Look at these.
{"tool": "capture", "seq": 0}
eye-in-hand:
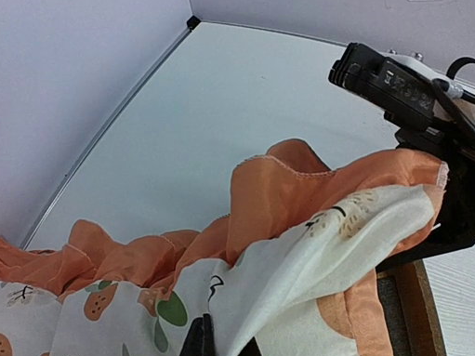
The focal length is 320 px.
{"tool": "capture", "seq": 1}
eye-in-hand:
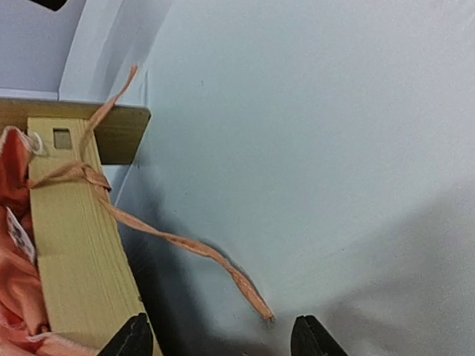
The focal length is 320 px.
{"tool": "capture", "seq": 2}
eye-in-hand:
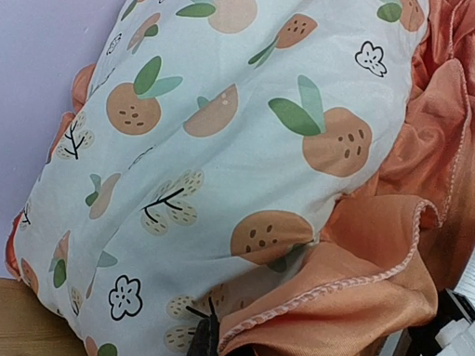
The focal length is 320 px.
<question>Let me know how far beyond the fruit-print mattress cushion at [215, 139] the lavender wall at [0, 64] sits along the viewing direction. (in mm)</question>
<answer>roughly 173 mm</answer>
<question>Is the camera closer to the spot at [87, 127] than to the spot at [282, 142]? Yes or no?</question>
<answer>no</answer>
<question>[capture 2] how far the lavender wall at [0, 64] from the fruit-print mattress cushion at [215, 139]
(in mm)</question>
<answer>roughly 386 mm</answer>
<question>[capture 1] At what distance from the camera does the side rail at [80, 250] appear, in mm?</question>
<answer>roughly 155 mm</answer>
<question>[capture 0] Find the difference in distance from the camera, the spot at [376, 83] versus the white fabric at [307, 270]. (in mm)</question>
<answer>roughly 39 mm</answer>
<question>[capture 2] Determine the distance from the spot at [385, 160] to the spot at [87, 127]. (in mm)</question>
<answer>roughly 208 mm</answer>
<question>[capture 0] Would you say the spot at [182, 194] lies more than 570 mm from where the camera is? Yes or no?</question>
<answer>no</answer>
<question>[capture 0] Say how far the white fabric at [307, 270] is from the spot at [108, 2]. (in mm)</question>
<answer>roughly 504 mm</answer>
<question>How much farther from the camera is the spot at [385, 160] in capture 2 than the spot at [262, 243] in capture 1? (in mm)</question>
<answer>26 mm</answer>
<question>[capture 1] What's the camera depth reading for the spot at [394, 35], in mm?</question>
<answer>roughly 88 mm</answer>
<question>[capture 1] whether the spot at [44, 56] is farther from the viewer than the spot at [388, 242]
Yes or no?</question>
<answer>yes</answer>
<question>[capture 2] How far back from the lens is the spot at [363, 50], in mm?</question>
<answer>roughly 158 mm</answer>
